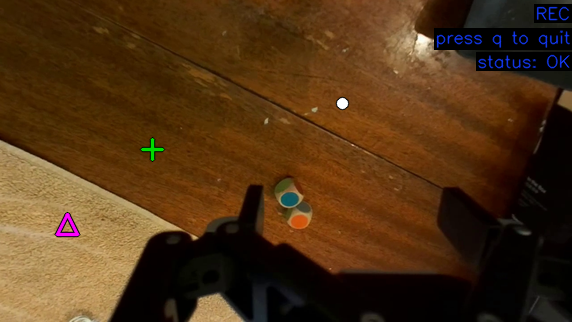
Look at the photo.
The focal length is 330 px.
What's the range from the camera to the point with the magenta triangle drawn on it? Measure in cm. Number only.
31.1

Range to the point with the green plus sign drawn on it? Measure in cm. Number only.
27.8

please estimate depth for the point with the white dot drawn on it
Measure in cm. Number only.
26.1

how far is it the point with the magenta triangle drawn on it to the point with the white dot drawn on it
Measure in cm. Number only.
27.8

